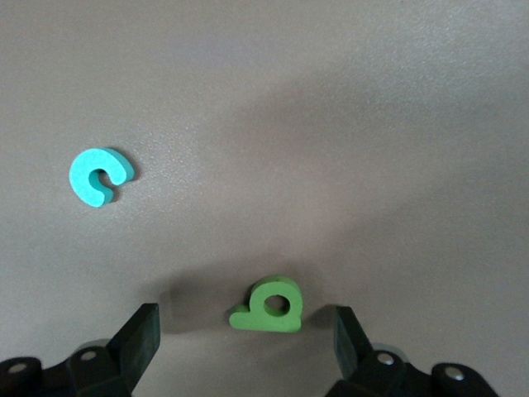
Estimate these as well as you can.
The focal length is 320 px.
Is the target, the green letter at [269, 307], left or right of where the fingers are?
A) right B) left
A
